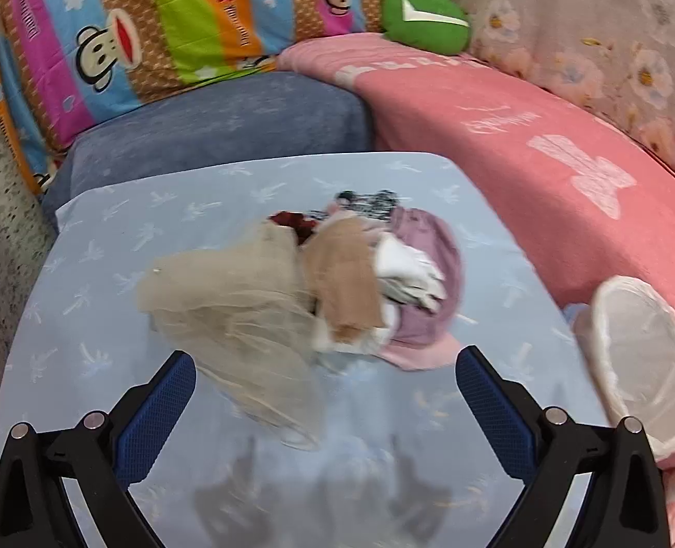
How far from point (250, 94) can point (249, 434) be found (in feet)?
2.605

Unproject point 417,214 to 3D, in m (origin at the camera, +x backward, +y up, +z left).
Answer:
(-0.339, 0.065, -0.089)

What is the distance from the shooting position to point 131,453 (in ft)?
0.199

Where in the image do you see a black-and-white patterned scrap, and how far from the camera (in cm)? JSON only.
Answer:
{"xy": [369, 203], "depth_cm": 32.1}

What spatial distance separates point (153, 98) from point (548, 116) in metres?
1.060

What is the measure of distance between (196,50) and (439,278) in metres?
0.861

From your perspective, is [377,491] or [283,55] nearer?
[377,491]

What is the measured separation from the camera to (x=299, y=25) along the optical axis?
2.558 feet

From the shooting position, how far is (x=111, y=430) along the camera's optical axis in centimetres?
6.1

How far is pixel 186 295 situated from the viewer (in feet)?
0.737

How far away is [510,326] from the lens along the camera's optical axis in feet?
0.945

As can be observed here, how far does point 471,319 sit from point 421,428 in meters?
0.122

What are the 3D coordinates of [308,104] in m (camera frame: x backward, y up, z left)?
(-0.666, 0.396, 0.067)

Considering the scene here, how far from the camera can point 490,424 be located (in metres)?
0.085

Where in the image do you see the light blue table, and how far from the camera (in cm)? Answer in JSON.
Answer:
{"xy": [123, 252], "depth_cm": 34.0}

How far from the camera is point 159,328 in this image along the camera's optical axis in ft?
0.897

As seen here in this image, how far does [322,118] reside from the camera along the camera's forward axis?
66.6cm

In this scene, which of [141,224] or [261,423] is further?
[141,224]

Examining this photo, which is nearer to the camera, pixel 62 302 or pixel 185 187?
pixel 62 302
